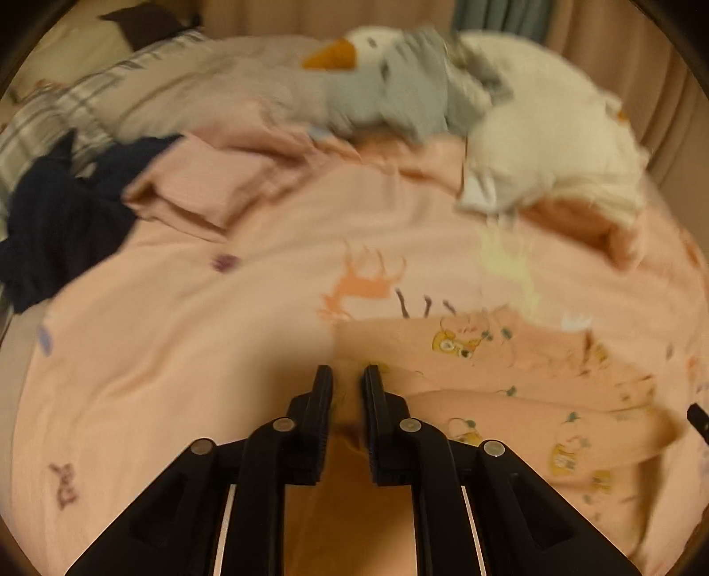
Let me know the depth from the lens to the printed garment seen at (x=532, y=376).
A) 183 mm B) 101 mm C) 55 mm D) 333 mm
A
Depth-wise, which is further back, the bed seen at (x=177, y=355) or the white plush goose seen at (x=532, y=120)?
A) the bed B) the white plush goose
B
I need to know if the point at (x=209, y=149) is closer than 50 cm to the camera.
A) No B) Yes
B
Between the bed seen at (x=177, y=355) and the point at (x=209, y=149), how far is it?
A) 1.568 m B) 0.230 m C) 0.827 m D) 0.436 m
B
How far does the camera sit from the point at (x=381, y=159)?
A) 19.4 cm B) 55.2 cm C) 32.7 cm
C
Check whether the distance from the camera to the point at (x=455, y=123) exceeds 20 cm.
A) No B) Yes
B
